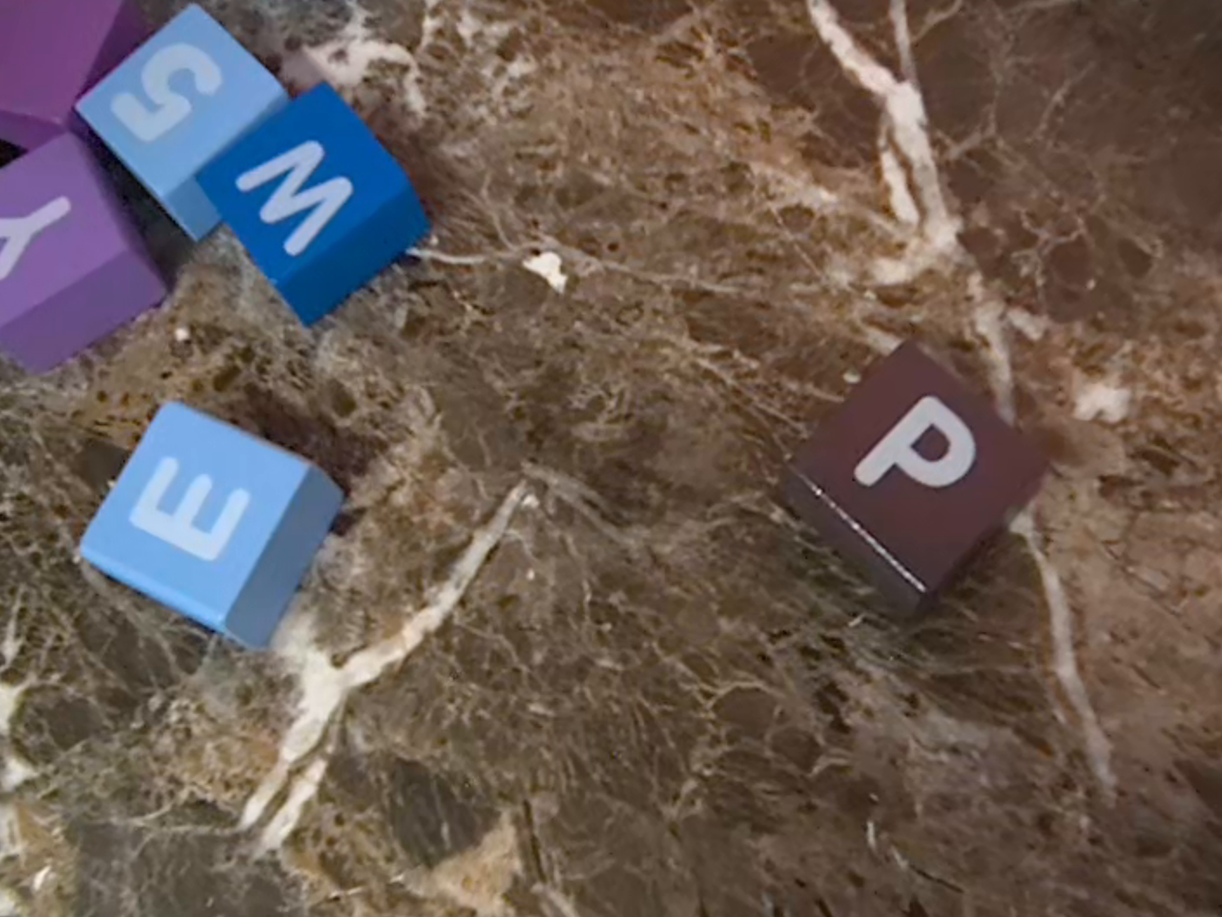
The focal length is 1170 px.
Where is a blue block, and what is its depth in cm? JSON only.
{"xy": [210, 525], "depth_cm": 19.2}
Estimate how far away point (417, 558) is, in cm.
20.3
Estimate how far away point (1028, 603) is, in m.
0.190
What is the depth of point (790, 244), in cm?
21.4
